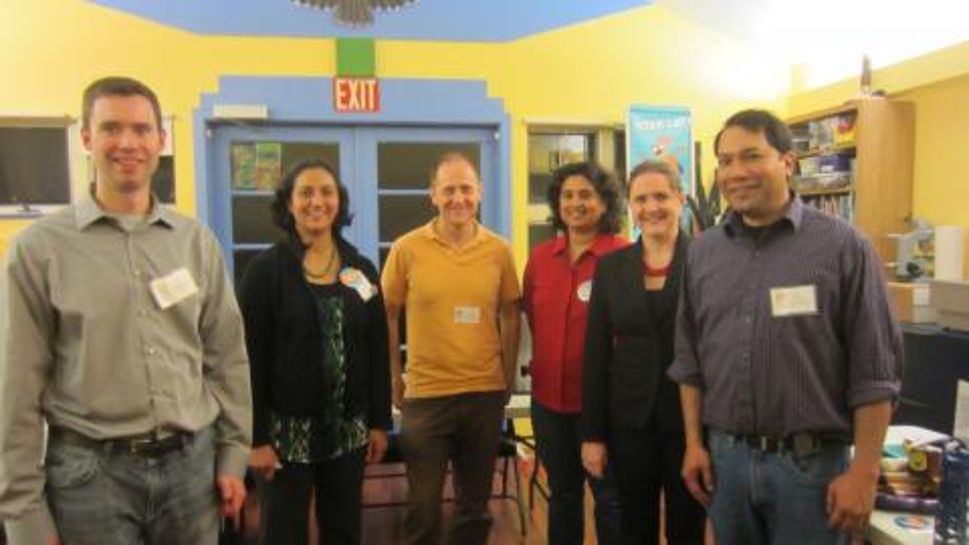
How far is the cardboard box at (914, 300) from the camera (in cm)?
350.8
